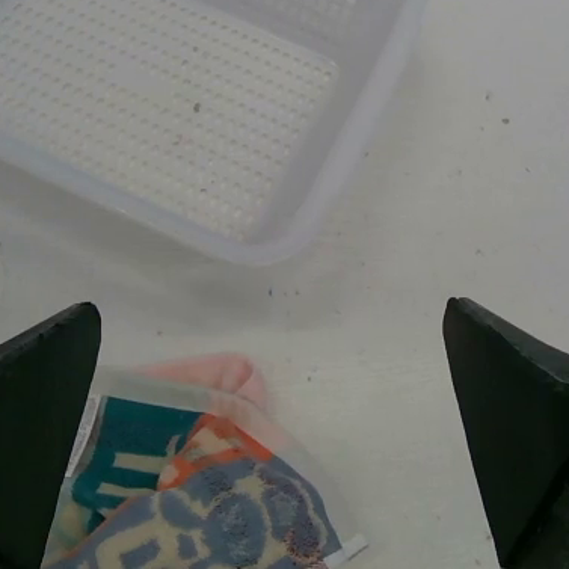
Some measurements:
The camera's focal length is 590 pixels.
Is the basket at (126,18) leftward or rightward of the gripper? left
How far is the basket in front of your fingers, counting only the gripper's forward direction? 357mm
